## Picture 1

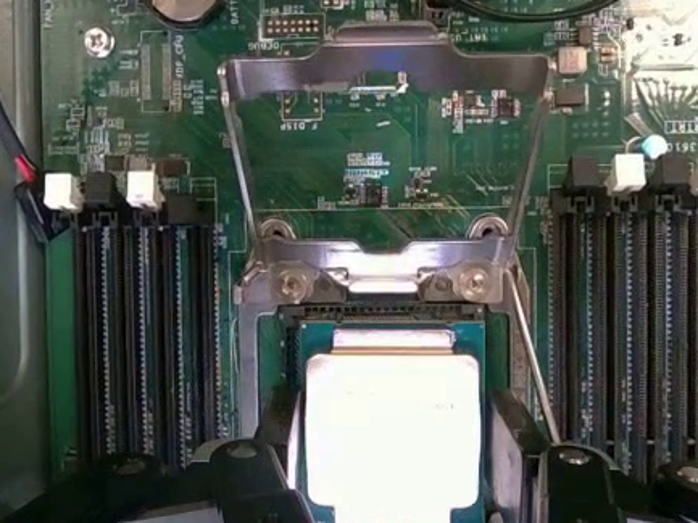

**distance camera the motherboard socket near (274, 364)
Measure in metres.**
0.169 metres

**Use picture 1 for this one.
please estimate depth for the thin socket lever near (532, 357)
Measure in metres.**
0.155 metres

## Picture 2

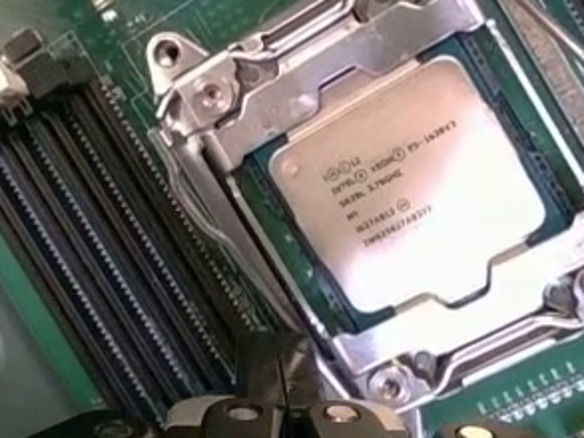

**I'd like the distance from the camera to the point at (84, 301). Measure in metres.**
0.174 metres

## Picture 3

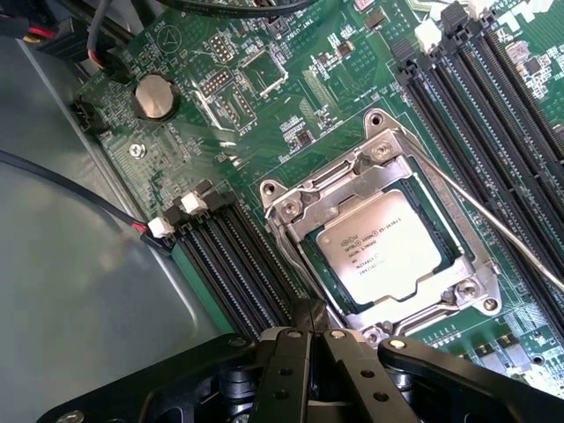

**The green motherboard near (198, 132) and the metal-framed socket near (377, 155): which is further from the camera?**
The green motherboard

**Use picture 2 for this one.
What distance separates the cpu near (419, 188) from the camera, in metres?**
0.154 metres

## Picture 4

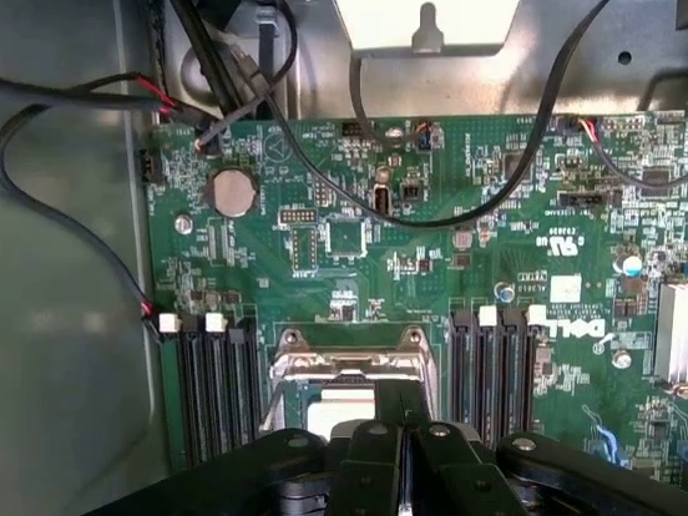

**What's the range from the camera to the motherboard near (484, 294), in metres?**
0.215 metres

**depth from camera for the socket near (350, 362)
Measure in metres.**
0.220 metres

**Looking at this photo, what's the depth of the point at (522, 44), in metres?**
0.210 metres

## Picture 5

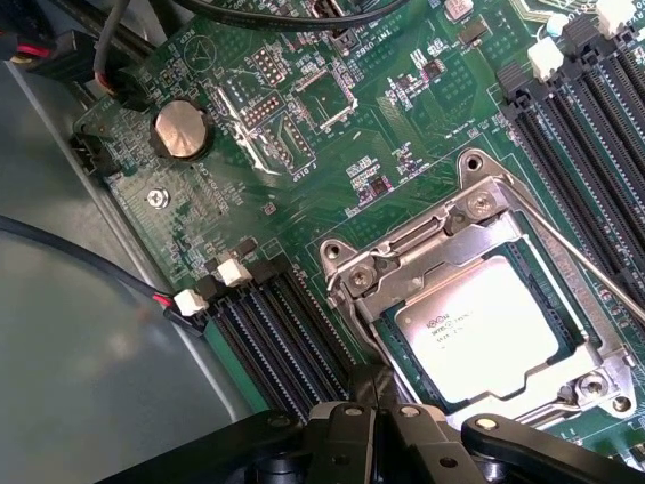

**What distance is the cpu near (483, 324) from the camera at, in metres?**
0.144 metres

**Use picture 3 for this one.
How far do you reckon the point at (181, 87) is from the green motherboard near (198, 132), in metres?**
0.022 metres

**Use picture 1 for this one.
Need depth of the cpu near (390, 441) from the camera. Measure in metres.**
0.143 metres

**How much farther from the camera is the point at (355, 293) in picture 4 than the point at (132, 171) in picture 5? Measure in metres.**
0.045 metres

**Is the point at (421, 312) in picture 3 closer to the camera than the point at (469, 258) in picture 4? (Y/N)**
Y

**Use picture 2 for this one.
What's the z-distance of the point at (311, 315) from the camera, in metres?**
0.167 metres

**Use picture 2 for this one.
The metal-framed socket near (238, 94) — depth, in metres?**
0.155 metres

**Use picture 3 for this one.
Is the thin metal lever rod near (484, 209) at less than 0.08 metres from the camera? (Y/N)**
N

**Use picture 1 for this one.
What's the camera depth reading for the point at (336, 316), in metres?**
0.161 metres

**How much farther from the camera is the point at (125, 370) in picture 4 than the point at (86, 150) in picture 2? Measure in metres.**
0.043 metres

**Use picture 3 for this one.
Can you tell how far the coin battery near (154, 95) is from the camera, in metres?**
0.162 metres

